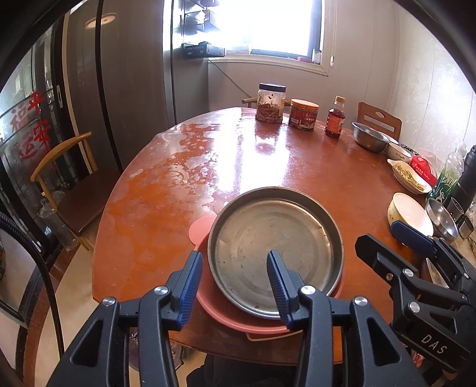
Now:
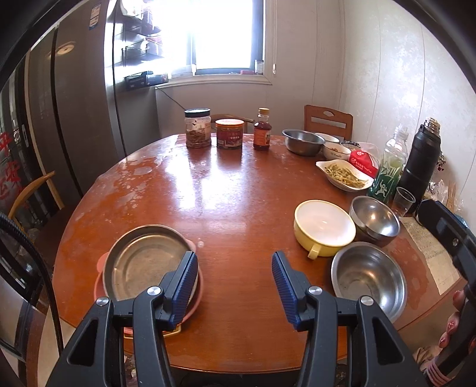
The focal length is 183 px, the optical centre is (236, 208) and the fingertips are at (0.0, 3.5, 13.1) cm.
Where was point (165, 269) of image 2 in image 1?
[297, 245]
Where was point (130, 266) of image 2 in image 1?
[243, 238]
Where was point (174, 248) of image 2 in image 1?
[306, 221]
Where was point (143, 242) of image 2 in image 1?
[262, 207]
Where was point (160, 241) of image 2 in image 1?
[285, 209]
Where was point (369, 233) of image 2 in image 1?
[441, 231]
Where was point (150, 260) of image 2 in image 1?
[274, 231]
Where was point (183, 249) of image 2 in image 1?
[318, 223]
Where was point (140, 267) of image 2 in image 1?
[260, 239]
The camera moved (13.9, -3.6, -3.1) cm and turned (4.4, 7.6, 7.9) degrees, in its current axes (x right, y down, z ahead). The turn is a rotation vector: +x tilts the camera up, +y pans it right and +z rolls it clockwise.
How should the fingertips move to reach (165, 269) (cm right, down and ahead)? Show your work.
In image 1: (297, 245)
Lens distortion: too large to triangulate
Depth by eye ≈ 22.2 cm
Right of the camera ≈ -9.5 cm
Down from the camera ≈ 8.3 cm
Offset = (right, down, depth) - fingertips = (-9.5, 8.3, 22.2) - (0.0, 3.5, 13.1) = (-9.5, 4.8, 9.1) cm
Is that point where the fingertips would close? no
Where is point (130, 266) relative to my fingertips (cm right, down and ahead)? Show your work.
In image 1: (243, 238)
Lens distortion: too large to triangulate
Depth by eye ≈ 21.8 cm
Right of the camera ≈ -15.0 cm
Down from the camera ≈ 8.3 cm
Offset = (right, down, depth) - fingertips = (-15.0, 8.3, 21.8) - (0.0, 3.5, 13.1) = (-15.0, 4.8, 8.7) cm
Is that point where the fingertips would close? no
